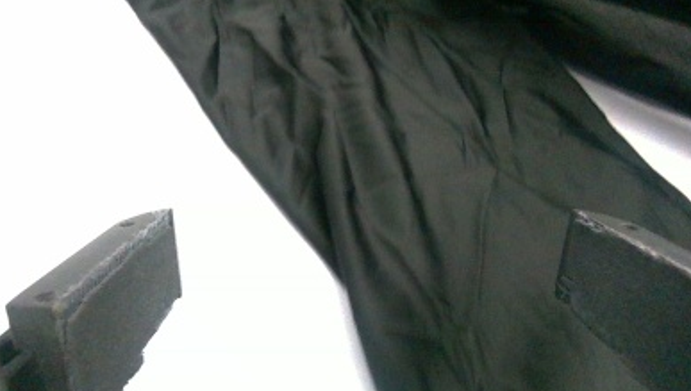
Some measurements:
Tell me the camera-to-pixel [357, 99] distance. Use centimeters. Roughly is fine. 18
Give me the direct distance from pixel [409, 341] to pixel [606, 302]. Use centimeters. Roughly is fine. 6
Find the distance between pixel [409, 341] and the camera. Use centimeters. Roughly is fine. 12
